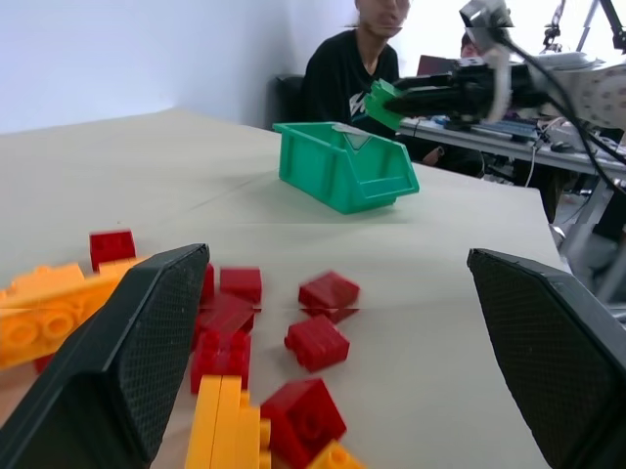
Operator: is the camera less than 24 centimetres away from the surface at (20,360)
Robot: Yes
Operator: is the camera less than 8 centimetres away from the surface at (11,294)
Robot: No
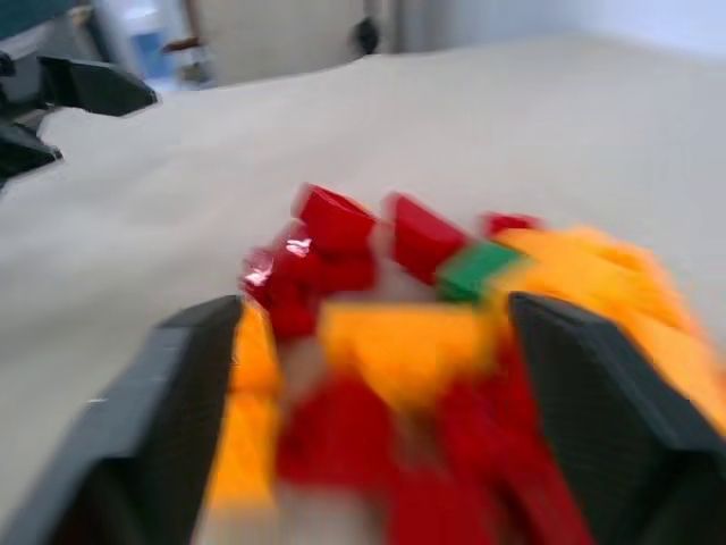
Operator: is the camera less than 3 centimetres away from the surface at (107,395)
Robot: No
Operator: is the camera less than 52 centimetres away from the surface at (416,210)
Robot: Yes
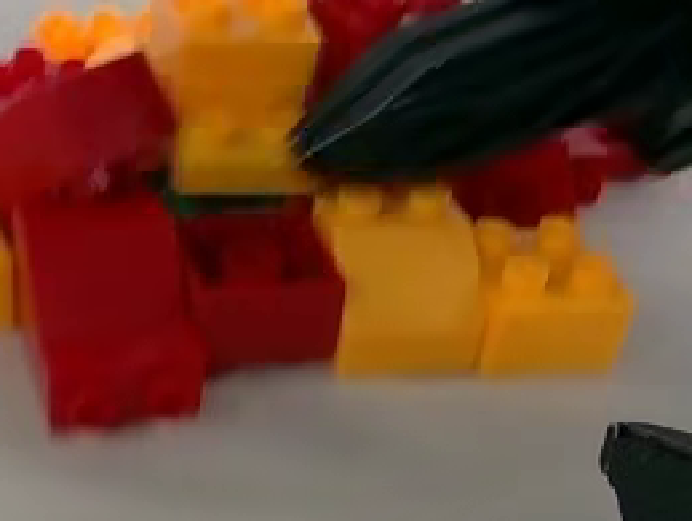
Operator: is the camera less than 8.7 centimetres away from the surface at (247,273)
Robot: No
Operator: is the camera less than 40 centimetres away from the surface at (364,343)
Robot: Yes
